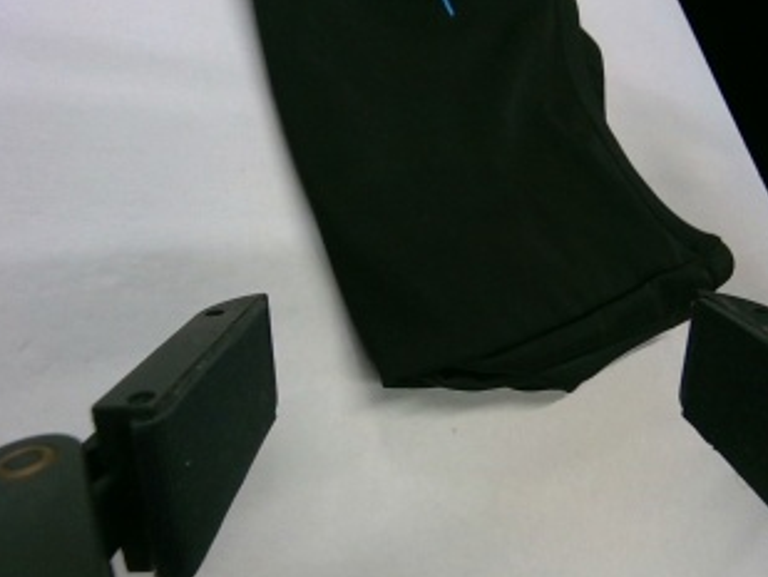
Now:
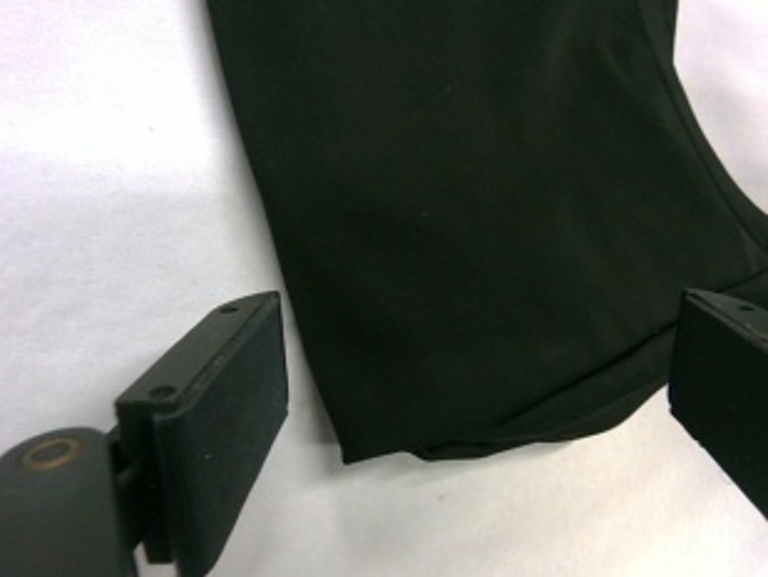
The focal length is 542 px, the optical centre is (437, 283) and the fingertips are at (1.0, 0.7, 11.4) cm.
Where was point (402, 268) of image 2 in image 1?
[413, 254]
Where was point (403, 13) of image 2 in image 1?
[401, 91]
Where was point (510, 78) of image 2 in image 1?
[480, 131]
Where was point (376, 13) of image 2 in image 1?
[383, 92]
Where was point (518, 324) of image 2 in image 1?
[499, 292]
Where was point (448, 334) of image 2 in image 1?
[449, 298]
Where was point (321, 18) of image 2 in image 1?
[348, 96]
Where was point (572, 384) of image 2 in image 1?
[544, 333]
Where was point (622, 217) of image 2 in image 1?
[572, 224]
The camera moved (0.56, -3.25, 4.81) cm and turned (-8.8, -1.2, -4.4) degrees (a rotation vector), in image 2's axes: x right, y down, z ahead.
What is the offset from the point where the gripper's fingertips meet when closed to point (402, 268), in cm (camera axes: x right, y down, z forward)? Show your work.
Same point in image 1: (413, 254)
Lens distortion: small
With the camera's turn undone = (413, 254) rotated by (8.8, 1.2, 4.4) degrees = (430, 168)
Parallax in y = 168 - 268 = -100 px
Pixels from centre = 168 - 283 = -115 px
Depth = (focal length · move down - pixels from centre · move ahead) / parallax = (542 · (-3.25) - (-115) · 4.81) / (-100) = (-1761.5 - (-553.15)) / (-100) = -1208.35 / (-100) = 12.1 cm
Right of the camera = (x - centre x) · depth / focal length = (402 - 437) · 12.1 / 542 = -0.8 cm
Down from the camera = (y - centre y) · depth / focal length = (268 - 283) · 12.1 / 542 = -0.3 cm
From the fingertips = (right, down, depth) - fingertips = (-0.8, -0.3, 12.1) - (1.0, 0.7, 11.4) = (-1.8, -1.0, 0.7) cm
Between the fingers? maybe
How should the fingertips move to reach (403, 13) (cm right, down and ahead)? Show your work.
Same point in image 1: (401, 91)
Lens distortion: small
With the camera's turn undone = (401, 91) rotated by (8.8, 1.2, 4.4) degrees = (429, -11)
Parallax in x = 429 - 403 = 26 px
Pixels from centre = 429 - 437 = -8 px
Depth = (focal length · move right - pixels from centre · move ahead) / parallax = (542 · 0.56 - (-8) · 4.81) / 26 = (303.52 - (-38.48)) / 26 = 342 / 26 = 13.2 cm
Right of the camera = (x - centre x) · depth / focal length = (403 - 437) · 13.2 / 542 = -0.8 cm
Down from the camera = (y - centre y) · depth / focal length = (13 - 283) · 13.2 / 542 = -6.6 cm
From the fingertips = (right, down, depth) - fingertips = (-0.8, -6.6, 13.2) - (1.0, 0.7, 11.4) = (-1.8, -7.3, 1.8) cm
Between the fingers? no
